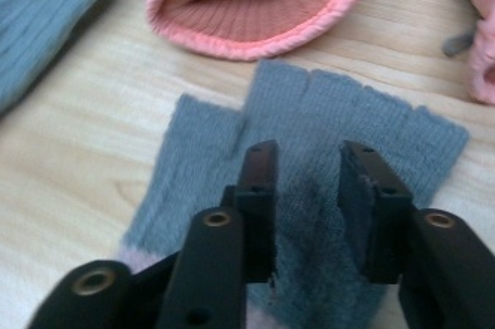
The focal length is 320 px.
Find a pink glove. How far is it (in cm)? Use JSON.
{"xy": [239, 17], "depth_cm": 14.5}
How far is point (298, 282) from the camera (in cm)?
11.1
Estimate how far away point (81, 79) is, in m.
0.167
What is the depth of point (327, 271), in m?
0.111
